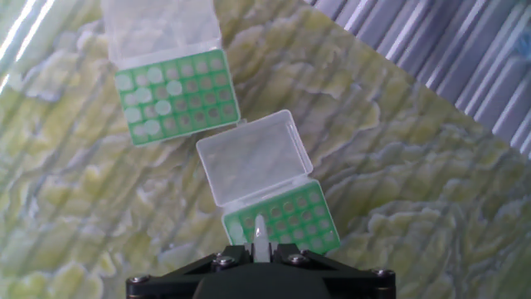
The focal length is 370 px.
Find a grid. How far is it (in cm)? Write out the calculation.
Location: (177, 96)
Endpoints: (124, 109), (231, 85)
Size in the image = √((231 − 124)² + (109 − 85)²) = 110 px
Actual size ≈ 12.0 cm
Depth = focal length × actual size ÷ size in the image = 370 × 12.0 ÷ 110 = 40.4 cm
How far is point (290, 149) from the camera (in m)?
0.571
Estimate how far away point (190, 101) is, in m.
0.420
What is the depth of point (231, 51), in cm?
55.4
